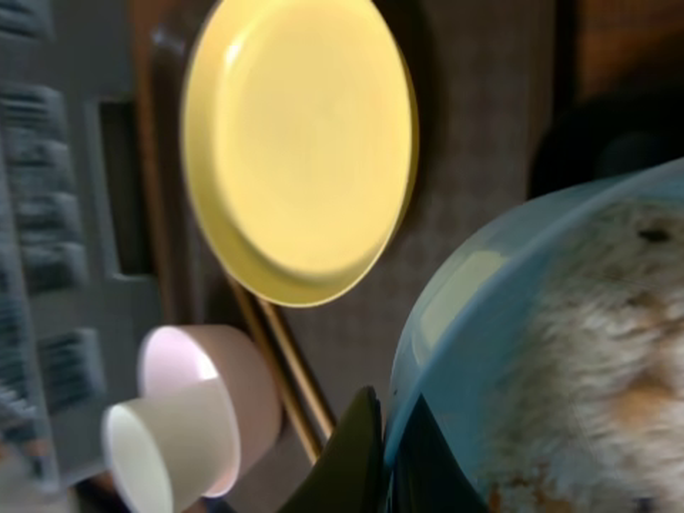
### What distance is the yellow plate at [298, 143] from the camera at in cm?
27.0 centimeters

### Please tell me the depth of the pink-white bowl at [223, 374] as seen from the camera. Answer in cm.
29.1 centimeters

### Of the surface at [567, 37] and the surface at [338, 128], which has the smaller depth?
the surface at [567, 37]

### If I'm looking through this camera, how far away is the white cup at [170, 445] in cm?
27.3 centimeters

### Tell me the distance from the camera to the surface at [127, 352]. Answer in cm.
41.4 centimeters

